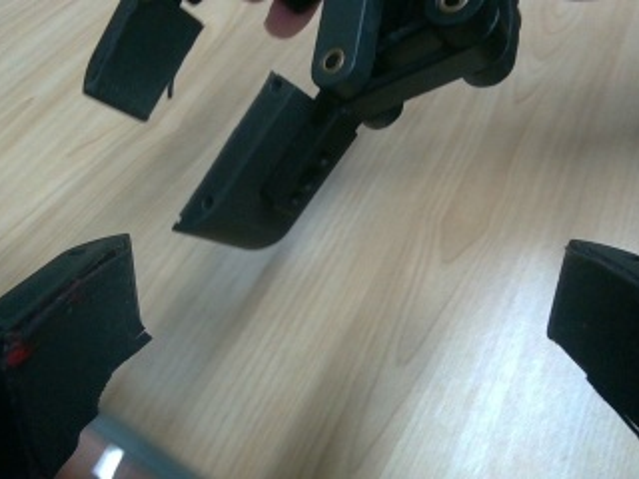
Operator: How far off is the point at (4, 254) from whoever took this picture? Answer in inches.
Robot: 8.9 in
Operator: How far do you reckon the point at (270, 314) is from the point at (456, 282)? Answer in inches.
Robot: 3.7 in
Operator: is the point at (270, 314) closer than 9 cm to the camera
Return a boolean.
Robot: false
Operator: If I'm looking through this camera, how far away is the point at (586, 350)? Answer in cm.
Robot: 8.3 cm
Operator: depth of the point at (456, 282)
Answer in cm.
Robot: 21.9 cm
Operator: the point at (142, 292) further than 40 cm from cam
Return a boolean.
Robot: false
